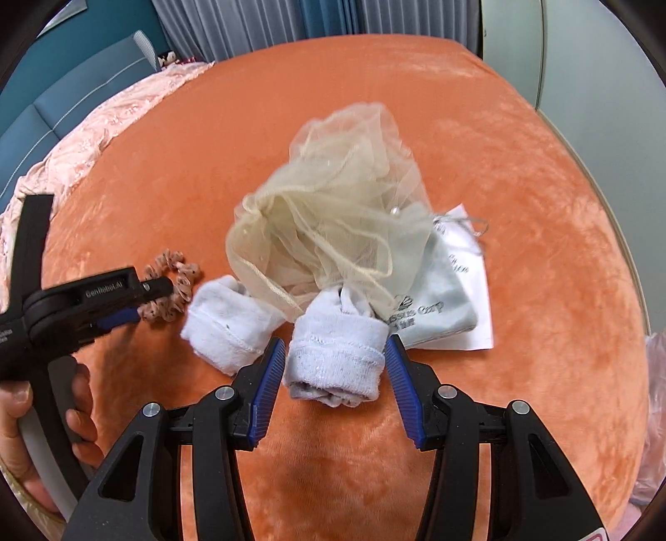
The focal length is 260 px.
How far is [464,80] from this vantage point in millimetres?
381

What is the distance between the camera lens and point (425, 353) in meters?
0.151

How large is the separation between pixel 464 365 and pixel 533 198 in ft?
0.634

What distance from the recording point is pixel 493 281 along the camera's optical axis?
0.167 m

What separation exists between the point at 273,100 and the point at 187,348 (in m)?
0.465

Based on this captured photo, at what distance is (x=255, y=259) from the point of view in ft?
0.475

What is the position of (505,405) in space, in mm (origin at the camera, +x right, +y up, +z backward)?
(108, -79, -123)

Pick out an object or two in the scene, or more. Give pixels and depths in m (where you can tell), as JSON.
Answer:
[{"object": "pink quilt", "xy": [104, 133]}, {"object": "blue headboard", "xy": [63, 96]}, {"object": "scrunchie", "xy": [179, 287], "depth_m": 0.197}, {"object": "grey printed pouch", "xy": [437, 308], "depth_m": 0.134}, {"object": "rolled white sock", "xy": [337, 362], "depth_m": 0.116}]

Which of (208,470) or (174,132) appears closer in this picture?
(208,470)

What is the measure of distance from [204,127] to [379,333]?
20.41 inches

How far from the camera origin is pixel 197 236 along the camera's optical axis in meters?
0.237

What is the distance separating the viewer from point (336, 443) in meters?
0.131

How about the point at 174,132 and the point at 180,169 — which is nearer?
the point at 180,169

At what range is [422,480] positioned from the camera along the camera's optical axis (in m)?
0.111

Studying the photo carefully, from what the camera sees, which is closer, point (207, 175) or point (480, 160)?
point (480, 160)

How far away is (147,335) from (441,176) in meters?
0.321

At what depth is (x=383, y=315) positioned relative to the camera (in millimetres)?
134

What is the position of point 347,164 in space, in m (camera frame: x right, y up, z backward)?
(0.007, 0.066, -0.137)
